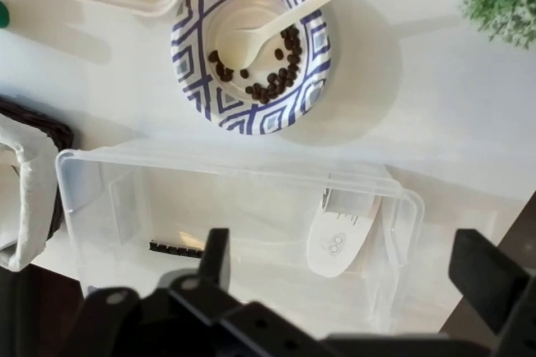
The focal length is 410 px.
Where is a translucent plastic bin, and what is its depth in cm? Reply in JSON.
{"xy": [149, 190], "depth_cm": 52.9}
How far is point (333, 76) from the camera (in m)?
0.418
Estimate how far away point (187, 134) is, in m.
0.484
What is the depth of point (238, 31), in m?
0.405
